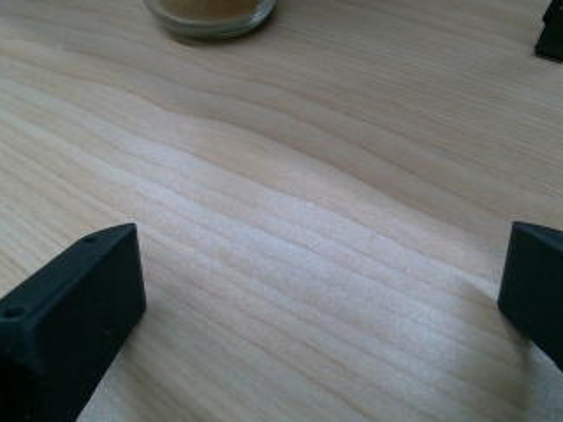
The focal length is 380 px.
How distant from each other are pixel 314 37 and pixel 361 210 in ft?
0.288

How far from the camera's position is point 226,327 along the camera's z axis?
8.8 centimetres

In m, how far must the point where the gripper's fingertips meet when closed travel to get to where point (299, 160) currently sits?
0.023

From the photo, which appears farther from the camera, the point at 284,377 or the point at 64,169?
the point at 64,169

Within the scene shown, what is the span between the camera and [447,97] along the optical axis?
5.37 inches

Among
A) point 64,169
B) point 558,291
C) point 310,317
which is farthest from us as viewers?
point 64,169

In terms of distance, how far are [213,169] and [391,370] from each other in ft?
0.237

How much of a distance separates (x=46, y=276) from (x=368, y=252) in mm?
71

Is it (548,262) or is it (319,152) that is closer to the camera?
(548,262)

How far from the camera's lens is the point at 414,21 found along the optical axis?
0.544ft

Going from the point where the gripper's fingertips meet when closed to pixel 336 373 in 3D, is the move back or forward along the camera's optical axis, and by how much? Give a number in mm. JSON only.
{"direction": "back", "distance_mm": 30}

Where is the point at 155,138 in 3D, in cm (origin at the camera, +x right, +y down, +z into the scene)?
(-4.0, -2.3, 12.3)

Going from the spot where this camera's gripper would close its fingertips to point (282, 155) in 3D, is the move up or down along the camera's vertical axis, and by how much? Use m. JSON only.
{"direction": "up", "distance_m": 0.024}

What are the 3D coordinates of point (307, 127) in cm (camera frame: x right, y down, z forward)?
(0.8, -2.8, 12.7)

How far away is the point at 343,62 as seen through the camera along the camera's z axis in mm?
148

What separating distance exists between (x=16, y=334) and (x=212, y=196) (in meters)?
0.065

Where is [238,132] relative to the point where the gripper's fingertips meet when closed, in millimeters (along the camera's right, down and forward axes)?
(-24, -32, 12)

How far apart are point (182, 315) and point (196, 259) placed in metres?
0.015

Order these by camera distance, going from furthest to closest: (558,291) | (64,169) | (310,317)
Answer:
(64,169) > (310,317) > (558,291)

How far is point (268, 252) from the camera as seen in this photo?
0.099 meters

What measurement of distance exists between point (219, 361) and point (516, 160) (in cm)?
10.6

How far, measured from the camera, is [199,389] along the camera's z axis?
8.0cm

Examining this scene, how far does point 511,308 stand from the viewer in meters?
0.084

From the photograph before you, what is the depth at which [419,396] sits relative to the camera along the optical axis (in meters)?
0.080

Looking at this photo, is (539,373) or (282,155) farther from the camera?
(282,155)

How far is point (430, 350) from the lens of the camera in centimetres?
8.5

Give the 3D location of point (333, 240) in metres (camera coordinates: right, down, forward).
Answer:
(0.014, 0.008, 0.102)
